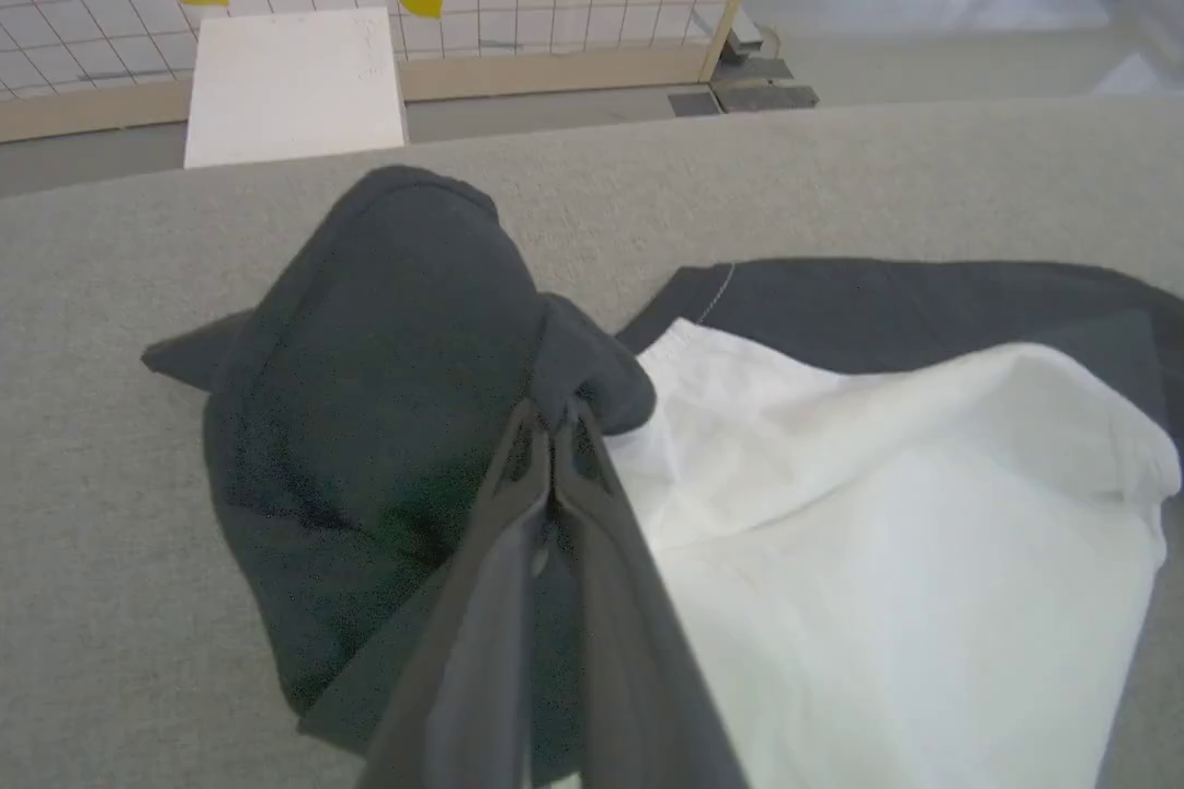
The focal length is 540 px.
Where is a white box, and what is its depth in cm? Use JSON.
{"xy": [293, 81], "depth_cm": 58.8}
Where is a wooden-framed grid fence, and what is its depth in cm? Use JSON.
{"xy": [545, 70], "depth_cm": 76.9}
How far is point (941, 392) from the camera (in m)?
0.20
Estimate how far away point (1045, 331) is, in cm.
23.3
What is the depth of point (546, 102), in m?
0.80
